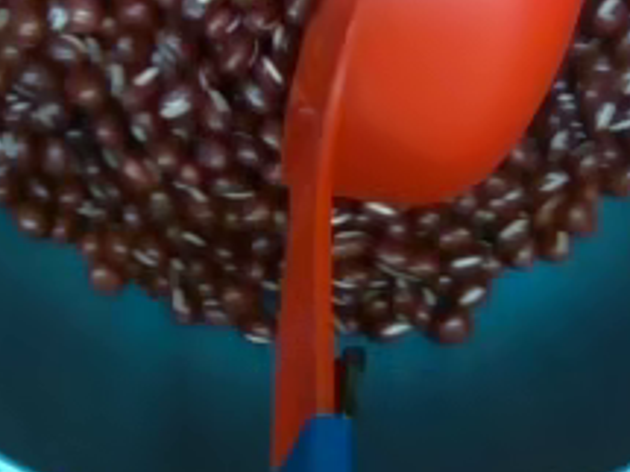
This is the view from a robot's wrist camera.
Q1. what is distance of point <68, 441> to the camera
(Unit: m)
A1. 0.13

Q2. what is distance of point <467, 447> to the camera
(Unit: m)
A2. 0.14

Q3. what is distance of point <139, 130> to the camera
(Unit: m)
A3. 0.16

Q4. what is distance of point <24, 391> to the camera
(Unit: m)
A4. 0.13

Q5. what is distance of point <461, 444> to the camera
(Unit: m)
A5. 0.14

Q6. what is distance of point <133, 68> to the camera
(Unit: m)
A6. 0.16

